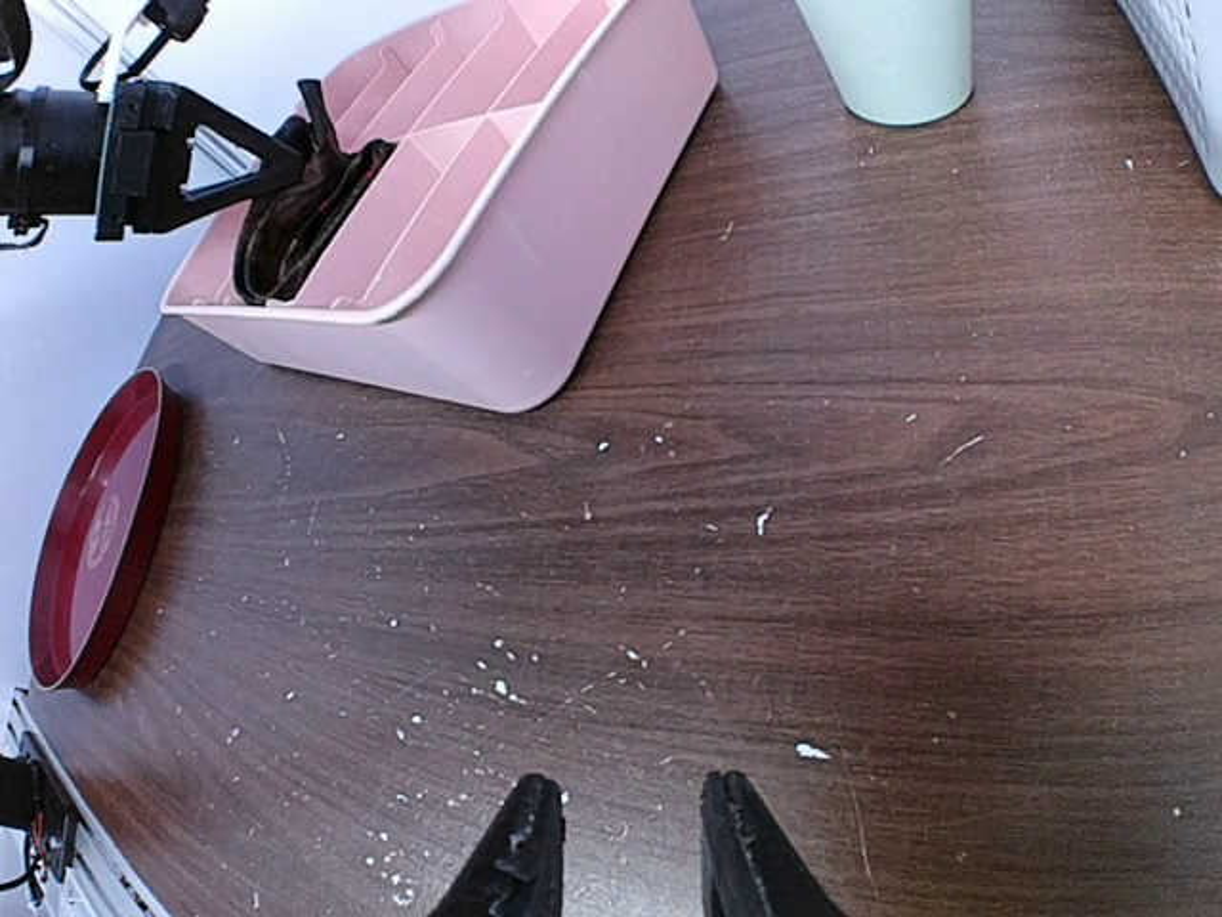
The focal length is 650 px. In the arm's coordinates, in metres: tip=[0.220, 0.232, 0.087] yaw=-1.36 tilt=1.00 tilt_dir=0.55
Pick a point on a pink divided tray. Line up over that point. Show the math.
Pink divided tray: at (541, 119)
Spot straight below the gripper: (767, 789)
Error right in the picture ≈ -0.025 m
Error up in the picture ≈ 0.193 m
Picture right, in the arm's axes = (cos(yaw), sin(yaw)) = (cos(-1.36), sin(-1.36)) = (0.209, -0.978)
Picture up, in the arm's axes = (-sin(yaw), cos(yaw)) = (0.978, 0.209)
Move = error right × picture right + error up × picture up = -0.025 × (0.209, -0.978) + 0.193 × (0.978, 0.209) = (0.184, 0.065) m
New position = tip + move = (0.220, 0.232) + (0.184, 0.065) = (0.404, 0.297) m
Distance to move = √(0.184² + 0.065²) = 0.195 m
Lined up before moving (within 0.02 m)? 0.195 ≥ 0.02, so no
